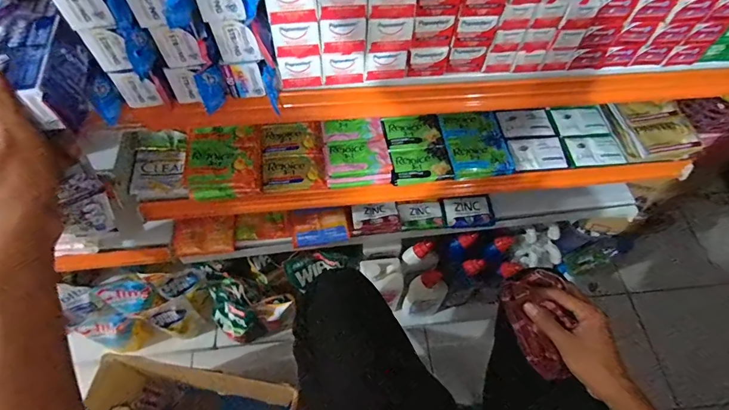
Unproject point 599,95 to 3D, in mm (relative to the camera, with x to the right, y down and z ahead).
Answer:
(290, -136, 498)

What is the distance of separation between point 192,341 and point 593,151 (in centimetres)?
93.0

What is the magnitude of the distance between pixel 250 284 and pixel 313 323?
0.264 metres

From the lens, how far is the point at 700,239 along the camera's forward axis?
126.0cm

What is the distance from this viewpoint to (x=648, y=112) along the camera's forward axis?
67.4cm

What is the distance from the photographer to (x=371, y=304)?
2.201ft

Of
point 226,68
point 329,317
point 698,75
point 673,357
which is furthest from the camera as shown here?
point 673,357

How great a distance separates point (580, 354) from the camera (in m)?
0.481

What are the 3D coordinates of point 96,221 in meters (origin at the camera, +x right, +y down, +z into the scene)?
(-0.363, 0.022, 0.548)

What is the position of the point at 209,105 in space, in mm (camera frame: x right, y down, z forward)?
(-157, -101, 409)

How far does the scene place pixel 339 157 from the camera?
60.3cm

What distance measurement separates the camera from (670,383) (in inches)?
44.71

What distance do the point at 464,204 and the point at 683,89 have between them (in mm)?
364

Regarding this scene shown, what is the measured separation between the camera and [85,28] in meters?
0.333

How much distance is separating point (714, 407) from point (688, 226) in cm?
51.6

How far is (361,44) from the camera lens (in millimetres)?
404

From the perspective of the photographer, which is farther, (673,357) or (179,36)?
(673,357)

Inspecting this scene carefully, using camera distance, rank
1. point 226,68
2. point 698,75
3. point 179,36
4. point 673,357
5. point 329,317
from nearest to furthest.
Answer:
point 179,36 → point 226,68 → point 698,75 → point 329,317 → point 673,357

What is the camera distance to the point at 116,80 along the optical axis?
1.260 feet

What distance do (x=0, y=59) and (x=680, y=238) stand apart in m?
1.607

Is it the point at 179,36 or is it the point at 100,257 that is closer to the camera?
the point at 179,36

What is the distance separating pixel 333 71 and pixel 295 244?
0.375 meters
